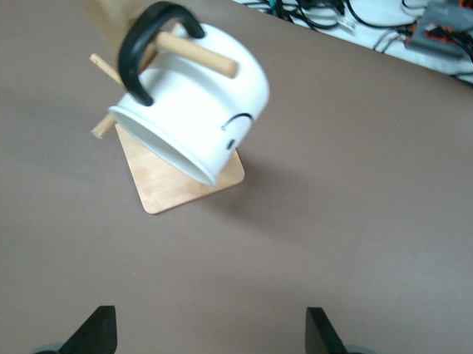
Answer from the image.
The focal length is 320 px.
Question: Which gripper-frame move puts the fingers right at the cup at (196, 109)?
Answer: Left: 12 mm, up: 119 mm and forward: 55 mm.

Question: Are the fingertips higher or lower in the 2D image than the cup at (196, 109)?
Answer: Lower.

